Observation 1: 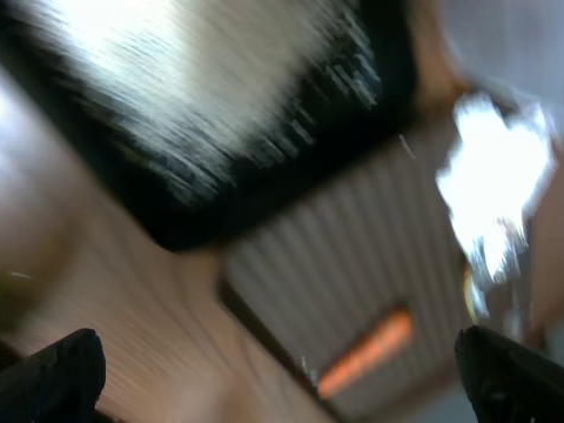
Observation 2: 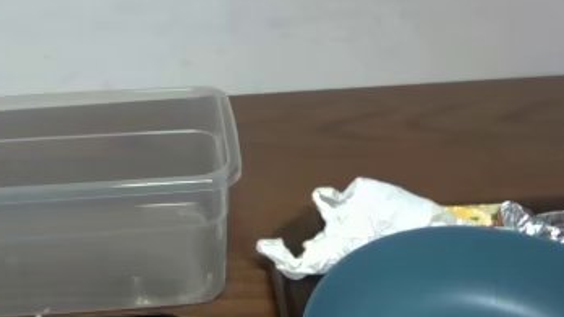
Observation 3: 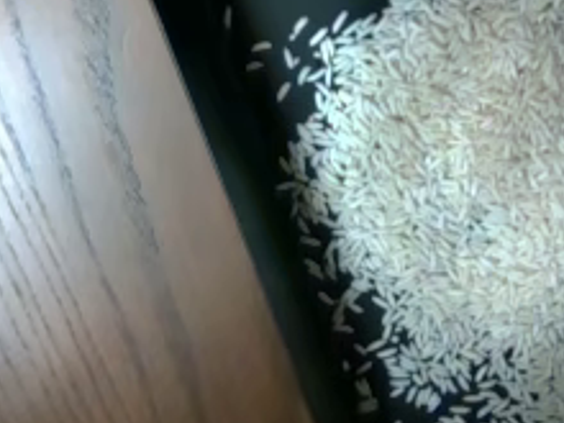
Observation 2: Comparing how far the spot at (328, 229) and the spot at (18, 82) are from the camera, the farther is the spot at (18, 82).
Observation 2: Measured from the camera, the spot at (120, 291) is 12 inches away.
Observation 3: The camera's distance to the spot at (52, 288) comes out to 11 inches.
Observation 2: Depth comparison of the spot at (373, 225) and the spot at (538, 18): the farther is the spot at (538, 18).
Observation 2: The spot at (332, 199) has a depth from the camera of 15 inches.
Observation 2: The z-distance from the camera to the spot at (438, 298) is 13 inches.
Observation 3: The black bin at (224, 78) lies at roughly 10 inches from the camera.
